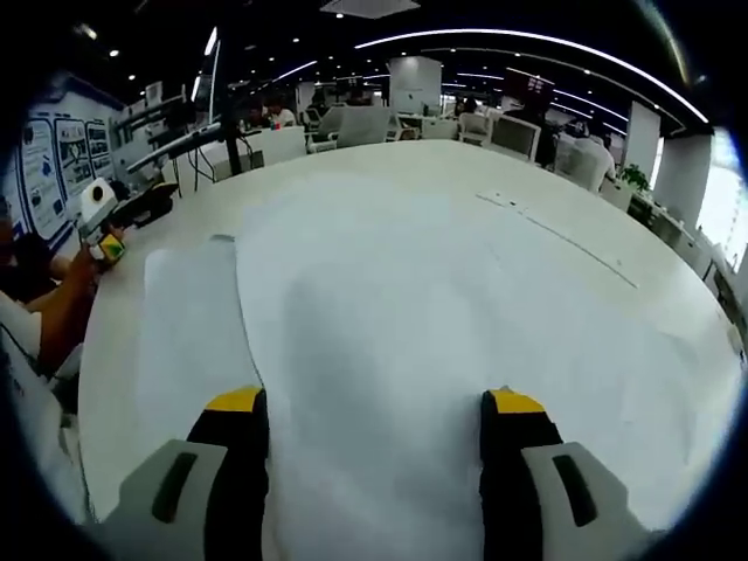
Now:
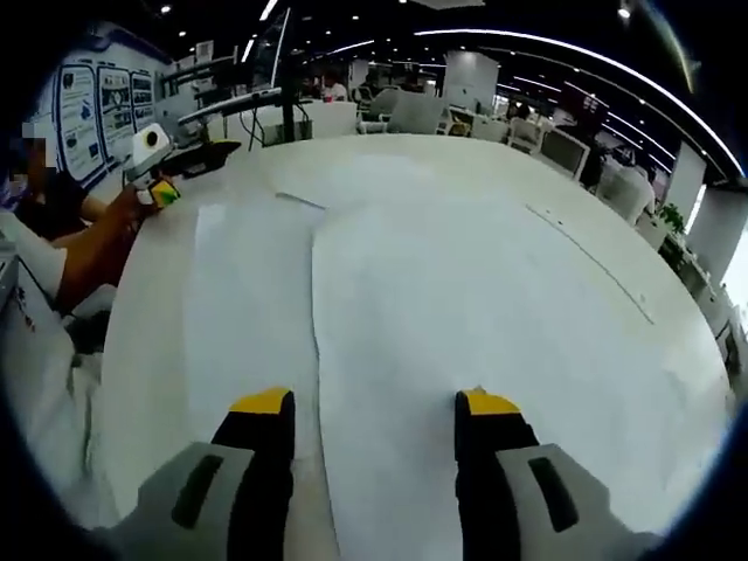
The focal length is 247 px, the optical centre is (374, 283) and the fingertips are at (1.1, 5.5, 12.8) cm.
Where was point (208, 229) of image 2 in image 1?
[155, 278]
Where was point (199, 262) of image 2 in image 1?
[149, 312]
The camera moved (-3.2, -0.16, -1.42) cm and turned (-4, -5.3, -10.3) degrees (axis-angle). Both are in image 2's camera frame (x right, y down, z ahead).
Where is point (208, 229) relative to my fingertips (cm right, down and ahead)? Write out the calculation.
In image 1: (155, 278)
Lens distortion: too large to triangulate
Estimated depth ≈ 22.6 cm
Right of the camera ≈ -18.6 cm
Down from the camera ≈ -6.1 cm
From the fingertips = (right, down, depth) - fingertips = (-18.6, -6.1, 22.6) - (1.1, 5.5, 12.8) = (-19.7, -11.6, 9.8) cm
Between the fingers? no
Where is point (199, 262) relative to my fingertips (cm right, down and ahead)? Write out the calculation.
In image 1: (149, 312)
Lens distortion: too large to triangulate
Estimated depth ≈ 18.7 cm
Right of the camera ≈ -16.3 cm
Down from the camera ≈ -2.0 cm
From the fingertips = (right, down, depth) - fingertips = (-16.3, -2.0, 18.7) - (1.1, 5.5, 12.8) = (-17.4, -7.5, 5.9) cm
Between the fingers? no
